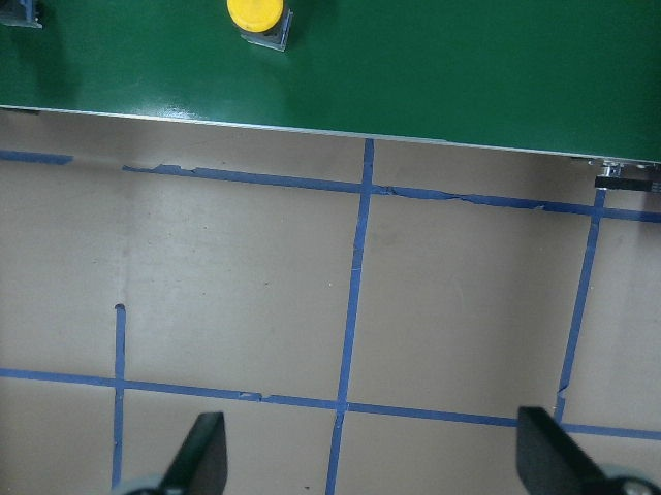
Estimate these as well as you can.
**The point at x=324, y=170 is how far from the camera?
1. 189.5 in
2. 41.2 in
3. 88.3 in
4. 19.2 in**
4.

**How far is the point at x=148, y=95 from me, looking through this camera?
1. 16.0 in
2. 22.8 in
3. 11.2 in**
1.

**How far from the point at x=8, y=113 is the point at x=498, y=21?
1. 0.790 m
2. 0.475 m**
2.

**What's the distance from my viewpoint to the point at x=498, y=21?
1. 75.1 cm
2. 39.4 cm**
2.

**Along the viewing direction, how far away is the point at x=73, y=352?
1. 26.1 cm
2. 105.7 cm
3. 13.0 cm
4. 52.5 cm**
4.

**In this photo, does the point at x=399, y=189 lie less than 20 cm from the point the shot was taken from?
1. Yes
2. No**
2.

